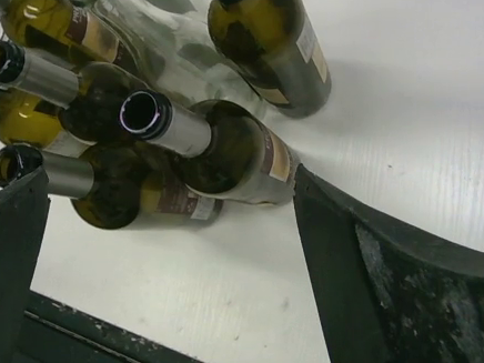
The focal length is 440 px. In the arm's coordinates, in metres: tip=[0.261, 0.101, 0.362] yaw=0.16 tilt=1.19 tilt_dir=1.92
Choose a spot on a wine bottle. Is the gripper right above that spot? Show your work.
Wine bottle: at (110, 182)
Spot straight below the gripper: (320, 222)
Offset right in the image ≈ -0.122 m
Offset up in the image ≈ 0.025 m
Image right, in the arm's axes = (cos(yaw), sin(yaw)) = (cos(0.16), sin(0.16)) = (0.987, 0.159)
Image up, in the arm's axes = (-sin(yaw), cos(yaw)) = (-0.159, 0.987)
Move = offset right · image right + offset up · image up = -0.122 · (0.987, 0.159) + 0.025 · (-0.159, 0.987) = (-0.124, 0.005) m
New position = tip + move = (0.261, 0.101) + (-0.124, 0.005) = (0.137, 0.106) m
Distance to move = √((-0.124)² + 0.005²) = 0.124 m
Lined up (within 0.02 m)? 0.124 ≥ 0.02, so no
